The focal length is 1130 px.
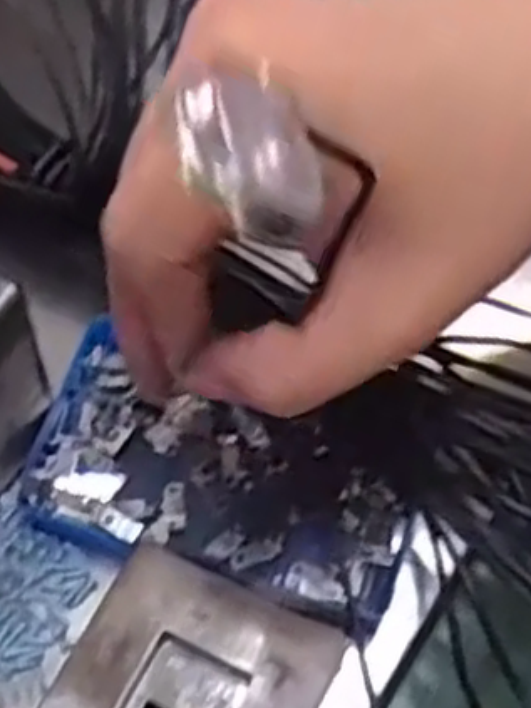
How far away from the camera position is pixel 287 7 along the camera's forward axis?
24.4 centimetres

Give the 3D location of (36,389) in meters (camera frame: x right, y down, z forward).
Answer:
(-0.066, 0.010, 0.324)

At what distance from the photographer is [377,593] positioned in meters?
0.32

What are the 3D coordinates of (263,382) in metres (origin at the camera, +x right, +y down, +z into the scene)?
(-0.001, 0.007, 0.260)

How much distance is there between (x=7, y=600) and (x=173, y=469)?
0.06 m

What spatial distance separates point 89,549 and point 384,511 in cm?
8.8

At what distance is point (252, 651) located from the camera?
29.1 cm

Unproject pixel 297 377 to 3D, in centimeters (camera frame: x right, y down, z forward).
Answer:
(0.7, 0.6, 25.8)

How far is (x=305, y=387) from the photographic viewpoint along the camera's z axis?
0.26 meters

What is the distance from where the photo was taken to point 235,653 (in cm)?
29.1

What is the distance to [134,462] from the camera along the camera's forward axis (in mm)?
342

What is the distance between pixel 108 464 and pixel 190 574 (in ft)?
0.18

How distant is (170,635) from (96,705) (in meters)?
0.03

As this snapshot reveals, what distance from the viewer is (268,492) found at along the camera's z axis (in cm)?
33.8

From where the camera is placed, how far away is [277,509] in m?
0.34

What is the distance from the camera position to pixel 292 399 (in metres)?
0.26

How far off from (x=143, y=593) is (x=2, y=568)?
0.169 ft
